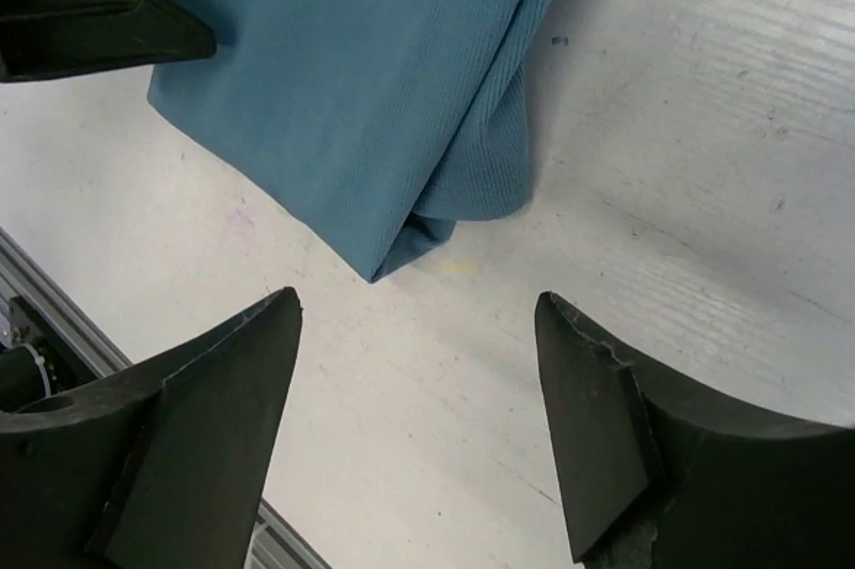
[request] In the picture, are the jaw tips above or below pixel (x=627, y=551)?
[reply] In the picture, the jaw tips are above pixel (x=627, y=551).
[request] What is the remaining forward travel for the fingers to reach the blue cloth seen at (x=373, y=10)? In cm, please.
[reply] Approx. 13.9 centimeters.
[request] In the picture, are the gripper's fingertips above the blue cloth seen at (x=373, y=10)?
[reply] No.
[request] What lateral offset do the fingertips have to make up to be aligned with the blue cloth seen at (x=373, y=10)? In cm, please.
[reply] It comes to 2.2 centimeters left.
